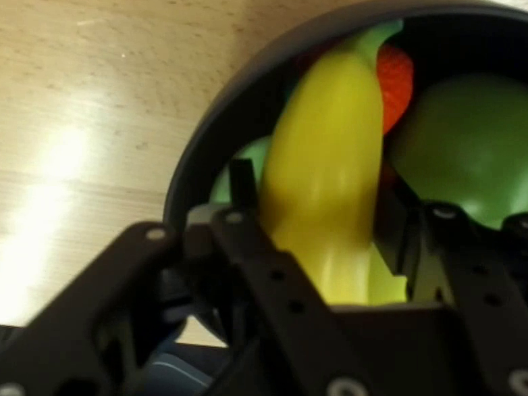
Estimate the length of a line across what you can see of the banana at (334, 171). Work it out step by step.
True size ≈ 3.7 cm
Endpoints: (261, 178), (380, 168)
Size in pixels = √((380 - 261)² + (178 - 168)²) = 119 px
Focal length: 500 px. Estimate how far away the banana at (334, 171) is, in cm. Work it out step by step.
Depth = focal length · true size / size in pixels = 500 · 3.7 / 119 = 15.5 cm
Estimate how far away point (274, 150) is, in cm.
15.6
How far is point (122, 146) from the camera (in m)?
0.23
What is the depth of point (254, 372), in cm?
8.0
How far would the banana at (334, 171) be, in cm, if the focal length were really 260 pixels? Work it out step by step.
Depth = focal length · true size / size in pixels = 260 · 3.7 / 119 = 8.1 cm
